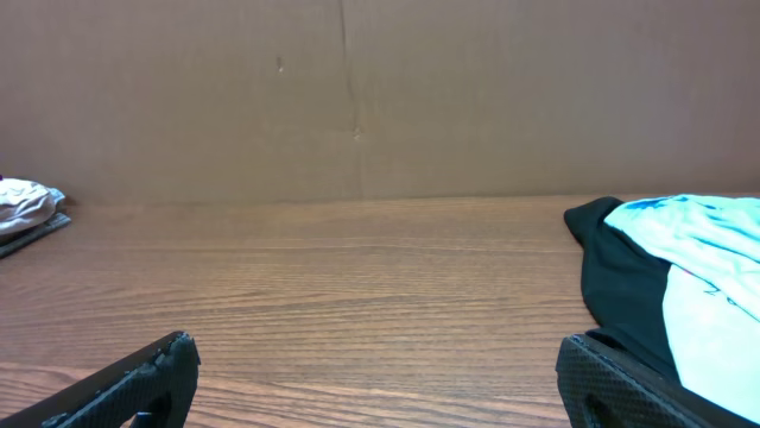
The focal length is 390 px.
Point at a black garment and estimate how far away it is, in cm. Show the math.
Position in the image: (624, 275)
Endpoints: (584, 300), (667, 284)
Span in the image = √((667 − 584)² + (300 − 284)²) = 85 px
True span ≈ 7.7 cm
Depth = focal length × true span / span in the image = 390 × 7.7 / 85 = 35.3 cm
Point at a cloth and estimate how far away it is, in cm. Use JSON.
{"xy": [695, 230], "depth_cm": 44.0}
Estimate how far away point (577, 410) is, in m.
0.086
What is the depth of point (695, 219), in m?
0.463
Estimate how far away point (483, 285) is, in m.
0.416
